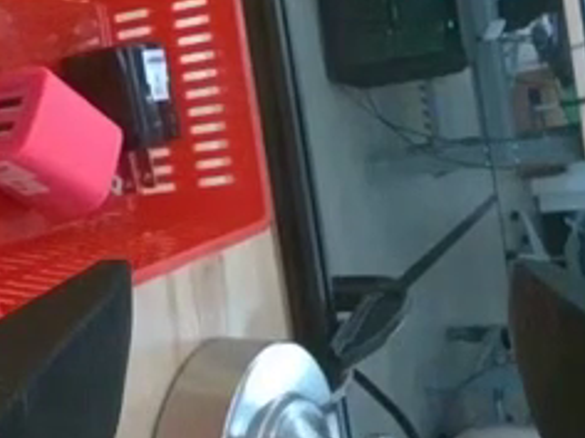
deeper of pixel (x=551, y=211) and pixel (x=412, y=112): pixel (x=551, y=211)
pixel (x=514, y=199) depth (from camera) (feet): 16
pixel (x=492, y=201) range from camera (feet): 15
